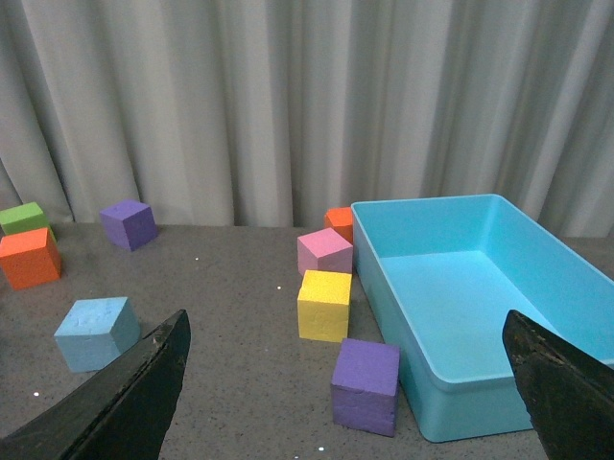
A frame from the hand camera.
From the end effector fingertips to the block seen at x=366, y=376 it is 273 mm.
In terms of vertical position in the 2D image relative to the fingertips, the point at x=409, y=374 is further down.
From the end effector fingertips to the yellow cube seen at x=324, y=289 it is 351 mm.
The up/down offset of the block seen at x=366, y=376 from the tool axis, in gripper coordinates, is 216 mm down.
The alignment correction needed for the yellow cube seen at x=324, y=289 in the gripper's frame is 11 mm right and 211 mm down.
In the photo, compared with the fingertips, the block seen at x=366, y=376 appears lower.
